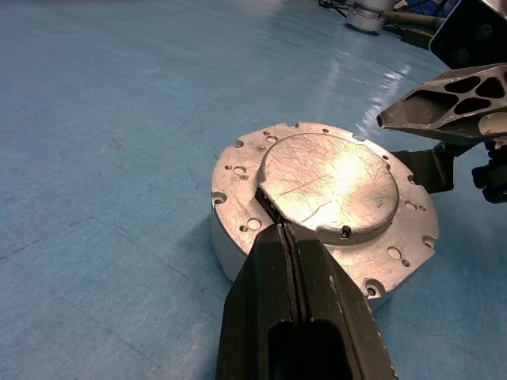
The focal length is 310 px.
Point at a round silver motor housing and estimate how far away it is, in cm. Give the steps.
Pixel: (321, 177)
Endpoints: (211, 191), (437, 229)
Span in pixels = sqrt((437 - 211)^2 + (229 - 191)^2) = 229 px
Actual span: about 9.0 cm
Depth = focal length * actual span / span in pixels = 310 * 9.0 / 229 = 12.2 cm
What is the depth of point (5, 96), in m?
0.19
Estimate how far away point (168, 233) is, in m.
0.14
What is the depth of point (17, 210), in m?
0.13
